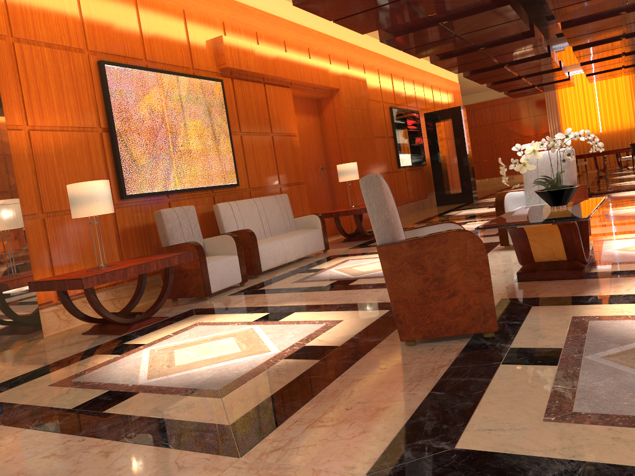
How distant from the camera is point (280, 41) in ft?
29.3

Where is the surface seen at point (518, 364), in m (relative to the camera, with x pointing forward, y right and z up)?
(2.50, 0.91, -0.68)

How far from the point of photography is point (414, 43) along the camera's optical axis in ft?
32.8

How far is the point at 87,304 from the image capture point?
5351 millimetres

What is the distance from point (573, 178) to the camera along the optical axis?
18.5 ft

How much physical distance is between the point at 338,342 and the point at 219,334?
106 cm

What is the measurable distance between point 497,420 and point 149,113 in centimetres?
526

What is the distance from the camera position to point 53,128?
5.20 meters

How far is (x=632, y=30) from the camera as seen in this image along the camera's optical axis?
11727 millimetres

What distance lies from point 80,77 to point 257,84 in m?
3.14

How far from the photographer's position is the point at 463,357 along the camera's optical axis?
270 cm

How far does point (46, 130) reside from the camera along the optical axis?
5.14 meters

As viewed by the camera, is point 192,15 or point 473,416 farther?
point 192,15

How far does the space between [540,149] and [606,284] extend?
20.9 m

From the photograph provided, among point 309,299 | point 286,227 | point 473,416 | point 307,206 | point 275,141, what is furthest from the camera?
point 307,206

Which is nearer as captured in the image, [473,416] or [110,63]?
[473,416]

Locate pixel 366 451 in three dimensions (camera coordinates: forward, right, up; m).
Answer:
(1.91, 0.17, -0.82)

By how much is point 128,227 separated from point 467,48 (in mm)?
8457

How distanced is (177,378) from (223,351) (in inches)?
17.7

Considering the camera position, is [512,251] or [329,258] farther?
[329,258]

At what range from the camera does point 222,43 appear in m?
7.37

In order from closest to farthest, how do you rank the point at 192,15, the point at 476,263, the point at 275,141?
1. the point at 476,263
2. the point at 192,15
3. the point at 275,141

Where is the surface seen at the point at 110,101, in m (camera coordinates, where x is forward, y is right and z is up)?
(5.72, -2.16, 1.19)
